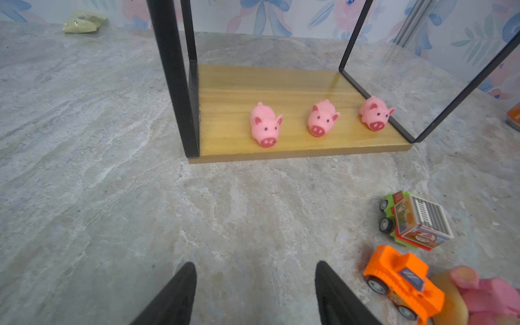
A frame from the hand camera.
Which way to the orange car @ (396, 273) from the tool tip, left or right?
Options: right | left
Answer: right
In the direction the fingers point, how far is the orange car @ (396, 273) ahead of the jaws (metres)?
Answer: 0.020 meters
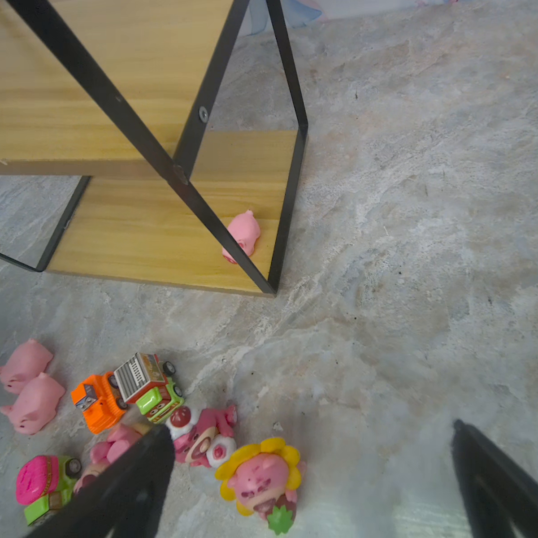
Which way to the orange car @ (101, 404) from the tool tip, left or right?
Options: left | right
Answer: left
In the direction the fingers point, how far is the orange car @ (101, 404) ahead of the jaws?
Options: 0.410 meters | 0.741 meters | 0.227 meters | 0.126 meters
Answer: 0.126 meters
